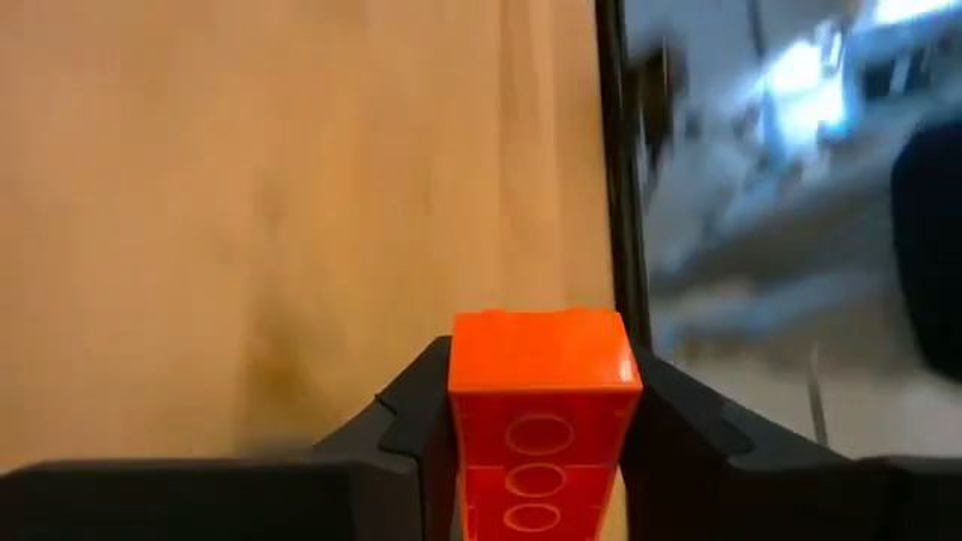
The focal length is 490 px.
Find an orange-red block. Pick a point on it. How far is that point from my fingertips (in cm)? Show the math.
Where the fingertips would meet: at (530, 360), depth ~ 11.0 cm
Orange-red block: at (543, 380), depth ~ 7.8 cm
Forward = object depth - fingertip depth = 7.8 - 11.0 = -3.2 cm
Right of the fingertips ~ -0.1 cm
Down from the fingertips ~ -0.2 cm
Total distance = sqrt(forward**2 + right**2 + down**2) = sqrt((-3.2)**2 + (-0.1)**2 + (-0.2)**2) = 3.2 cm
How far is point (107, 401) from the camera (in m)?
0.210
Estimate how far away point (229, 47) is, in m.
0.283
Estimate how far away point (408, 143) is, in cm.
33.3
